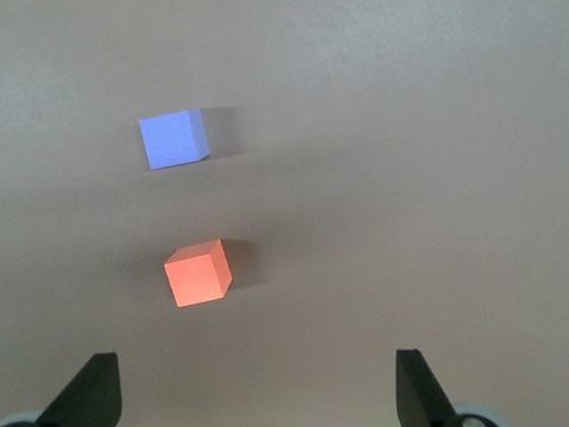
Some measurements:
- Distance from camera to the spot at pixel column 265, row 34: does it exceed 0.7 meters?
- No
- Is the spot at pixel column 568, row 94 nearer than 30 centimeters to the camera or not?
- No
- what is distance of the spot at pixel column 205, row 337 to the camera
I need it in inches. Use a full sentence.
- From the lens, the spot at pixel column 205, row 337 is about 27.0 inches away.
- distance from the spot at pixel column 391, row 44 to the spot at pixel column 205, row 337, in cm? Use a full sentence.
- The distance of the spot at pixel column 391, row 44 from the spot at pixel column 205, row 337 is about 47.1 centimeters.
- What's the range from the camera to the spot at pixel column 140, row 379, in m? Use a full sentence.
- Relative to the camera, the spot at pixel column 140, row 379 sits at a depth of 0.713 meters.
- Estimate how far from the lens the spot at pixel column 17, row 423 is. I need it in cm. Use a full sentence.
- Looking through the camera, the spot at pixel column 17, row 423 is about 11.1 centimeters away.
